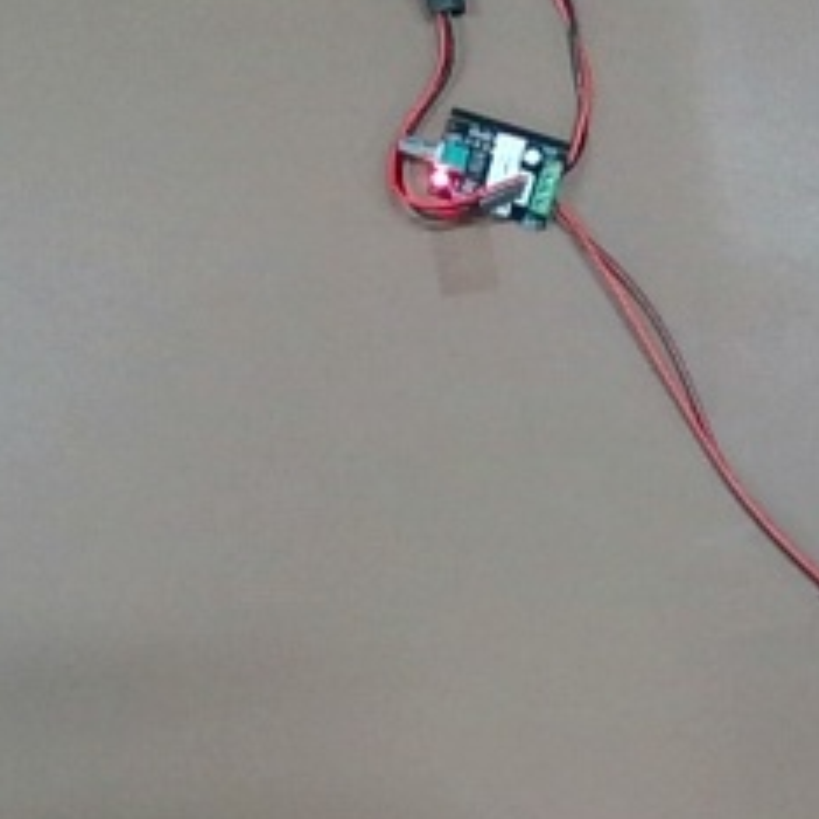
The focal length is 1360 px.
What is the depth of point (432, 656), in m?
0.560
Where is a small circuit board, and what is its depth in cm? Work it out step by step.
Location: (481, 152)
Endpoints: (439, 148), (558, 188)
Apparent size = √((558 - 439)² + (188 - 148)²) = 126 px
Actual size ≈ 4.9 cm
Distance = focal length × actual size / apparent size = 1360 × 4.9 / 126 = 52.9 cm
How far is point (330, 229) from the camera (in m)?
0.541
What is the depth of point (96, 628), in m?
0.560
